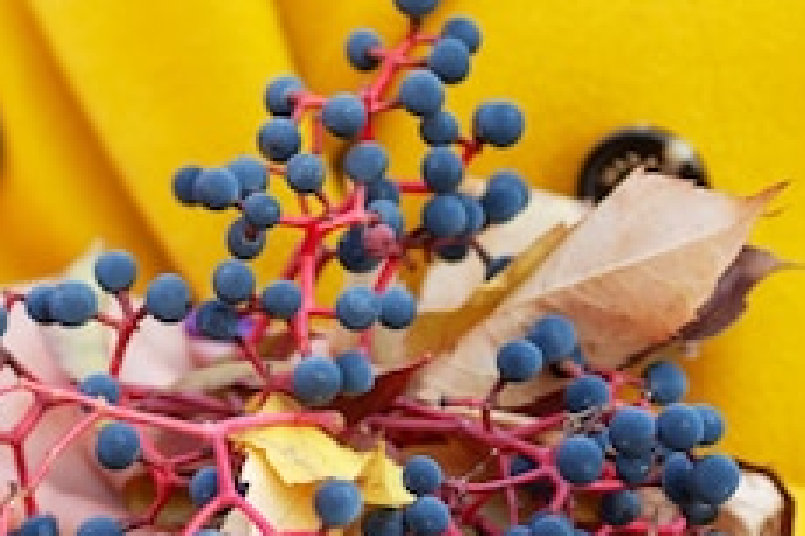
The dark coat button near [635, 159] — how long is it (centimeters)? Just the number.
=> 2.6
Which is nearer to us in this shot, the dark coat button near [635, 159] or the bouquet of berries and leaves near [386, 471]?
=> bouquet of berries and leaves
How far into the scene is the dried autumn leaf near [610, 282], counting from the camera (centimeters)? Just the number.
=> 66.3
